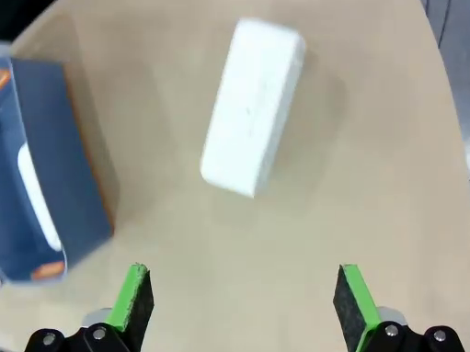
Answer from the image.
Comparing the white block with the basket, the nearer to the camera is the white block.
Along its longest axis, the white block measures 14 cm.
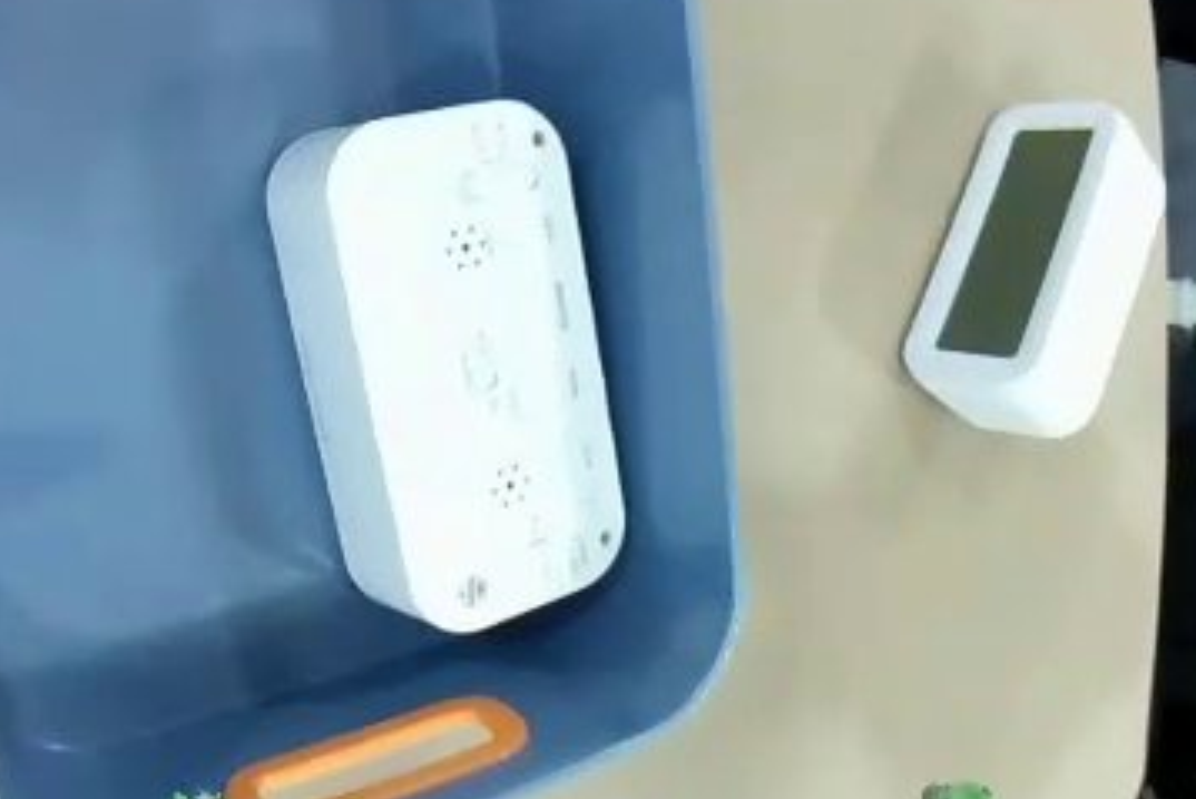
Along its longest axis, the clock measures 14 cm.
